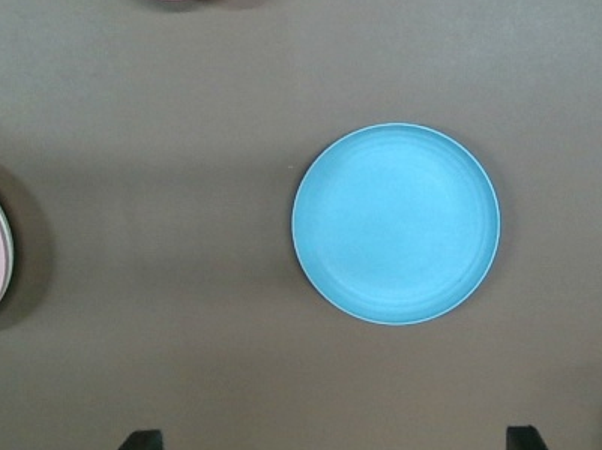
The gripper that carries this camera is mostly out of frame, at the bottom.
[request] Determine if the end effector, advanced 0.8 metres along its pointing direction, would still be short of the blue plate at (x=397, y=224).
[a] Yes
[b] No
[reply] [b]
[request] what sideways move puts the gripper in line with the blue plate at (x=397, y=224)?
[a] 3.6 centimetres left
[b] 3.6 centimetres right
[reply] [b]
